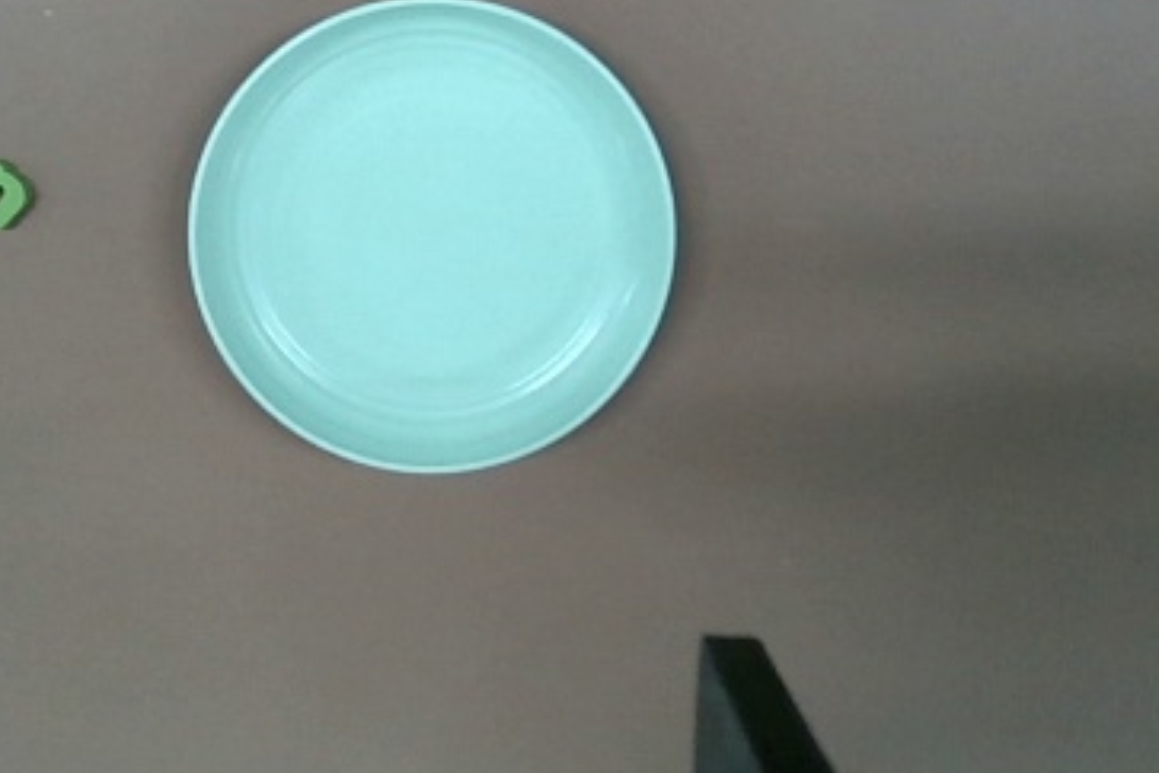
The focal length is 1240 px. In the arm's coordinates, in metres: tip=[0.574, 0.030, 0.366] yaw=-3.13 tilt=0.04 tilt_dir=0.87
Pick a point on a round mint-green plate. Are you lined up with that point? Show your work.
Round mint-green plate: at (429, 193)
Spot straight below the gripper: (416, 227)
Gap right in the picture ~ 0.005 m
Gap up in the picture ~ 0.015 m
Picture right, in the arm's axes = (cos(yaw), sin(yaw)) = (cos(-3.13), sin(-3.13)) = (-1.000, -0.012)
Picture up, in the arm's axes = (-sin(yaw), cos(yaw)) = (0.012, -1.000)
Move = gap right * picture right + gap up * picture up = 0.005 * (-1.000, -0.012) + 0.015 * (0.012, -1.000) = (-0.005, -0.015) m
New position = tip + move = (0.574, 0.030) + (-0.005, -0.015) = (0.569, 0.015) m
Distance to move = sqrt((-0.005)**2 + (-0.015)**2) = 0.016 m
Lined up (within 0.02 m)? 0.016 < 0.02, so yes
